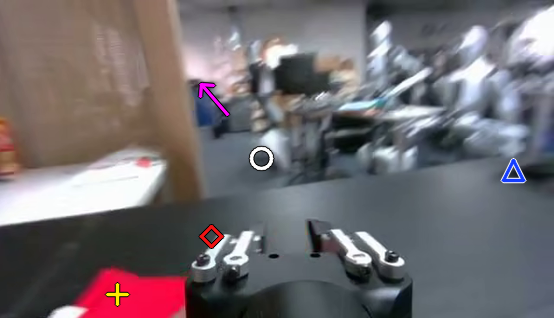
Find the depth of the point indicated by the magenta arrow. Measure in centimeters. 680.2 cm
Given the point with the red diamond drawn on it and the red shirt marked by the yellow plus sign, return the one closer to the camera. the red shirt marked by the yellow plus sign
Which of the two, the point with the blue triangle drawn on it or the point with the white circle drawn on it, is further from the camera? the point with the white circle drawn on it
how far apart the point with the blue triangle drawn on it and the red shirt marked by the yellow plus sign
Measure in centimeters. 84.0 cm
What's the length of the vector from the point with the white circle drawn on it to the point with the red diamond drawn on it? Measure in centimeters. 357.6 cm
